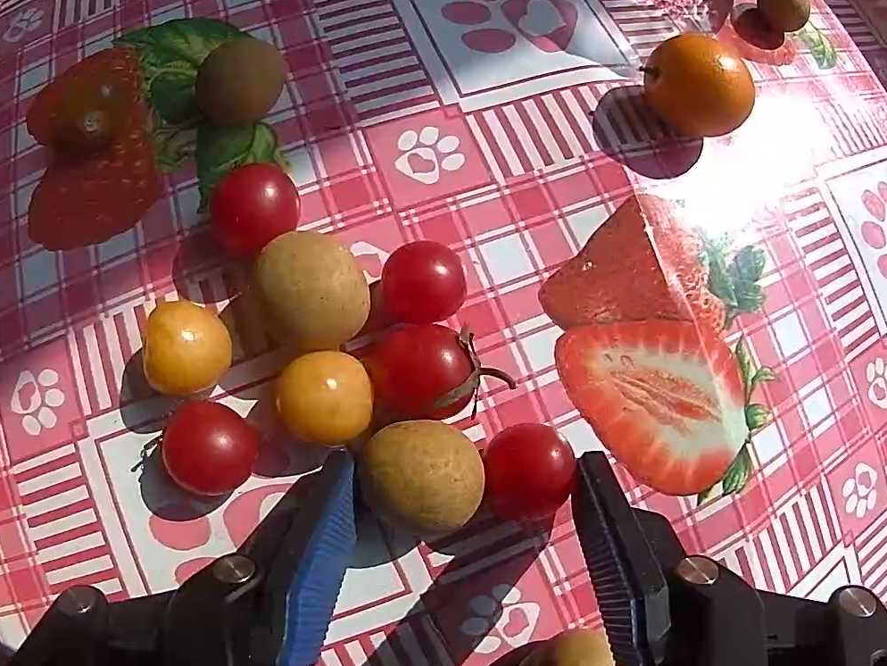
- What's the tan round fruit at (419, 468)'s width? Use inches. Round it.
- 1 inch
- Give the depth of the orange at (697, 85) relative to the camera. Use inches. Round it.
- 5 inches
